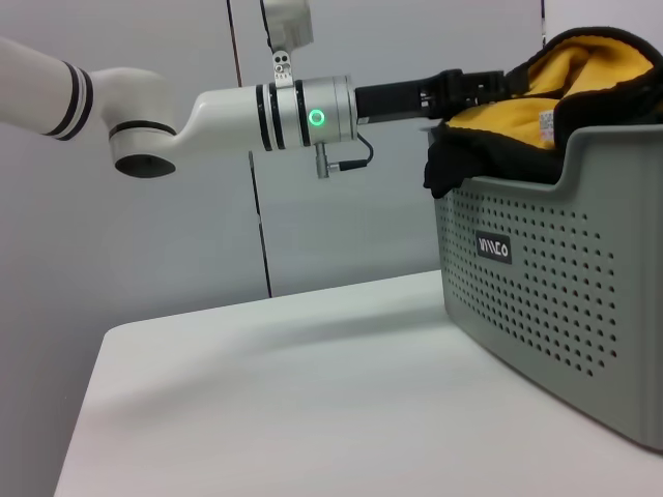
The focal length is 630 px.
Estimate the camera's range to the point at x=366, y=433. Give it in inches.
~18 in

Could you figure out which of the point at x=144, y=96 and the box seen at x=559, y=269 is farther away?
the point at x=144, y=96

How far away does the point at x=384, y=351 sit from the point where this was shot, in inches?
~23 in

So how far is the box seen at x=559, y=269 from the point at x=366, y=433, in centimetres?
~18 cm

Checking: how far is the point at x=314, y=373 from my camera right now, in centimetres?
~56 cm

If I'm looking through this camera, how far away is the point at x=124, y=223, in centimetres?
~79 cm

